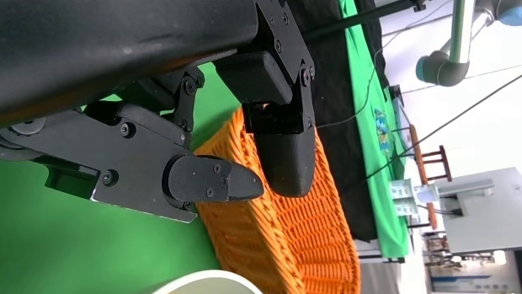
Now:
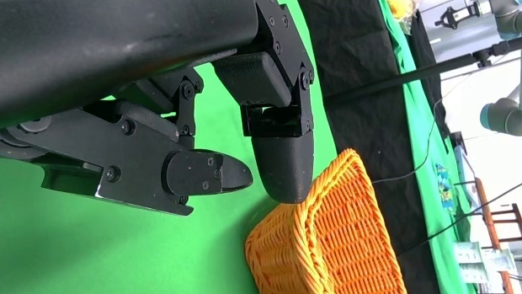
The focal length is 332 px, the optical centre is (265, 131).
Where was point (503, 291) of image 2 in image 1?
[428, 221]
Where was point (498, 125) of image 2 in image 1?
[430, 77]
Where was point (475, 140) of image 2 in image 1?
[411, 93]
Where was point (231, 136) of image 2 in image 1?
hidden
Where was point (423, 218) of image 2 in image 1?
[362, 159]
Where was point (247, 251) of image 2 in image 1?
hidden
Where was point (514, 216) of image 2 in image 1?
[440, 157]
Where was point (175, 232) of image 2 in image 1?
hidden
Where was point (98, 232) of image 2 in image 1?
hidden
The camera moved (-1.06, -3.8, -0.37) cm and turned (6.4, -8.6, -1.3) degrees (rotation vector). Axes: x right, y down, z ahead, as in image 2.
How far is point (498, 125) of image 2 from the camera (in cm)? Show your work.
Same point in image 1: (430, 77)
Lens distortion: small
Corrected for the turn = (430, 77) rotated by (-6.4, 8.6, 1.3) degrees = (496, 116)
Parallax in y = 116 − 125 = -9 px, too small to triangulate
Depth ≈ 127.3 cm
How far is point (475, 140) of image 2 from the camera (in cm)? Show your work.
Same point in image 1: (411, 93)
Lens distortion: small
Corrected for the turn = (411, 93) rotated by (-6.4, 8.6, 1.3) degrees = (475, 133)
Parallax in y = 133 − 140 = -7 px, too small to triangulate
Depth ≈ 171.8 cm
